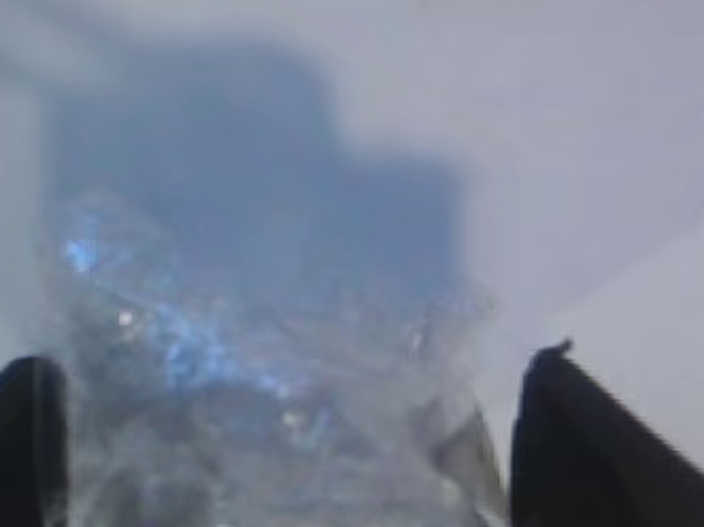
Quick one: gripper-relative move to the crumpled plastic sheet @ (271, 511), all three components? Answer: 2 mm left; 8 mm down; 4 mm back
